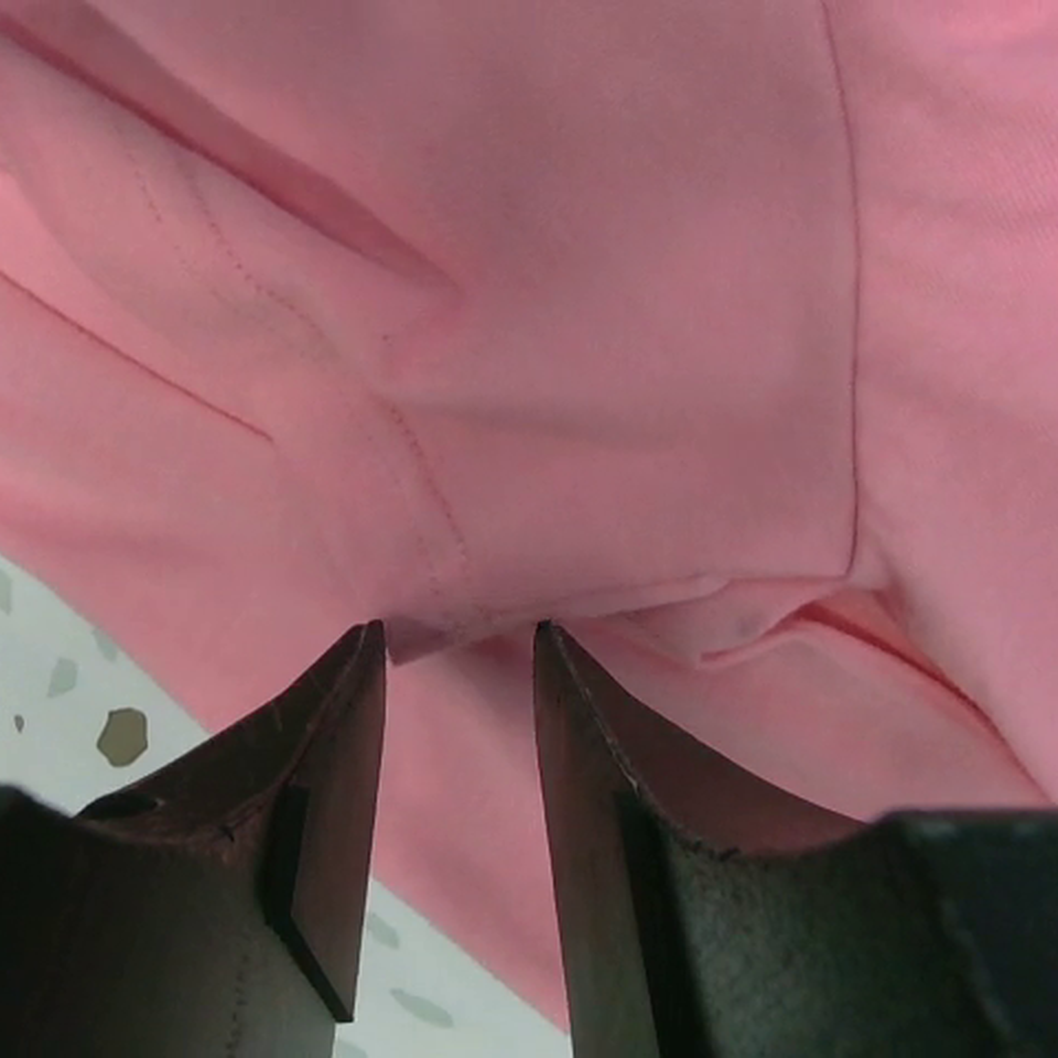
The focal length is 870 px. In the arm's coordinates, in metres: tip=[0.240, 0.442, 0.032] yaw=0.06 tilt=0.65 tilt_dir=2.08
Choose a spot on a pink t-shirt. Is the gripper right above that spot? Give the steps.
Pink t-shirt: at (704, 331)
Spot straight below the gripper: (469, 631)
Gap right in the picture ≈ 0.037 m
Gap up in the picture ≈ 0.053 m
Picture right, in the arm's axes = (cos(yaw), sin(yaw)) = (cos(0.06), sin(0.06)) = (0.998, 0.060)
Picture up, in the arm's axes = (-sin(yaw), cos(yaw)) = (-0.060, 0.998)
Move = gap right * picture right + gap up * picture up = 0.037 * (0.998, 0.060) + 0.053 * (-0.060, 0.998) = (0.034, 0.055) m
Goal = tip + move = (0.240, 0.442) + (0.034, 0.055) = (0.274, 0.497) m
Length of the move = sqrt(0.034^2 + 0.055^2) = 0.065 m
Lined up (within 0.02 m)? 0.065 >= 0.02, so no
